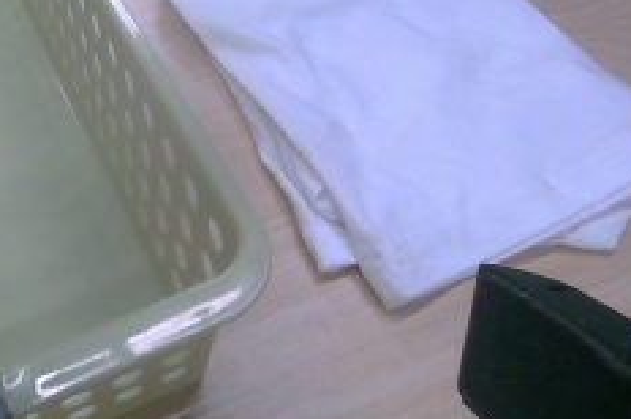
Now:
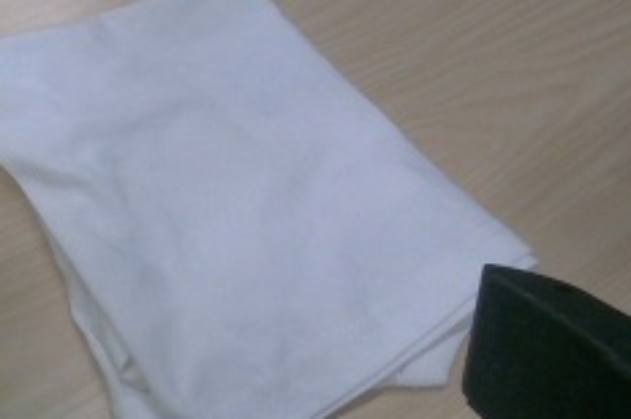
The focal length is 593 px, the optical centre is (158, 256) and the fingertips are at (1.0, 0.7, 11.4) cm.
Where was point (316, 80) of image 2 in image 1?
out of view
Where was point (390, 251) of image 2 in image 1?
[562, 131]
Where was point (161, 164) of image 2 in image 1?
[343, 44]
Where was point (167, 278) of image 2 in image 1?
[352, 132]
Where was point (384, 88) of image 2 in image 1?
[553, 4]
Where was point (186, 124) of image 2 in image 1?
[365, 15]
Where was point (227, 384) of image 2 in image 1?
[412, 219]
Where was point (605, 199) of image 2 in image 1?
out of view
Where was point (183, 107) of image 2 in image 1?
[361, 0]
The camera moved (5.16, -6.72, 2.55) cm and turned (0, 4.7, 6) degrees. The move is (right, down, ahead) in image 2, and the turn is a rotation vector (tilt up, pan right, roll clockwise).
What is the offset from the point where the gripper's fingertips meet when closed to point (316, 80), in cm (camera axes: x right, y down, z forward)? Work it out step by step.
Same point in image 1: out of view, so can't triangulate
Depth ≈ 29.1 cm
Right of the camera = (x - centre x) · depth / focal length = (316 - 158) · 29.1 / 593 = 7.8 cm
Down from the camera = (y - centre y) · depth / focal length = (80 - 256) · 29.1 / 593 = -8.6 cm
Offset = (right, down, depth) - fingertips = (7.8, -8.6, 29.1) - (1.0, 0.7, 11.4) = (6.8, -9.3, 17.7) cm
Is that point where the fingertips would close? no
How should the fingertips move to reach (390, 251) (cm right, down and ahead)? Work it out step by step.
Same point in image 1: (562, 131)
Lens distortion: small
With the camera's turn undone = (562, 131) rotated by (0, -4.7, -6) degrees = (480, 100)
Parallax in y = 100 - 251 = -151 px
Pixels from centre = 100 - 256 = -156 px
Depth = (focal length · move down - pixels from centre · move ahead) / parallax = (593 · (-6.72) - (-156) · 2.55) / (-151) = (-3984.96 - (-397.8)) / (-151) = -3587.16 / (-151) = 23.8 cm
Right of the camera = (x - centre x) · depth / focal length = (390 - 158) · 23.8 / 593 = 9.3 cm
Down from the camera = (y - centre y) · depth / focal length = (251 - 256) · 23.8 / 593 = -0.2 cm
Offset = (right, down, depth) - fingertips = (9.3, -0.2, 23.8) - (1.0, 0.7, 11.4) = (8.3, -0.9, 12.4) cm
Is that point where the fingertips would close? no
